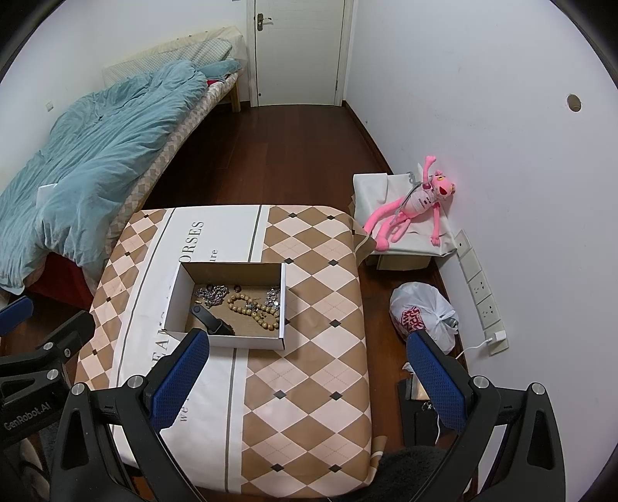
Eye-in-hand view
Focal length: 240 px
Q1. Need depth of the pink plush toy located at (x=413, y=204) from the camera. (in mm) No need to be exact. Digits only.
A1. 828

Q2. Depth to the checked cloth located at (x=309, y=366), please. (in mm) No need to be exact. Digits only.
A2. 343

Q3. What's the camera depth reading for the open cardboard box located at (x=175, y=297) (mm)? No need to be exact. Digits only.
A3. 333

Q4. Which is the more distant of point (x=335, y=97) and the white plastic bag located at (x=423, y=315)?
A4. point (x=335, y=97)

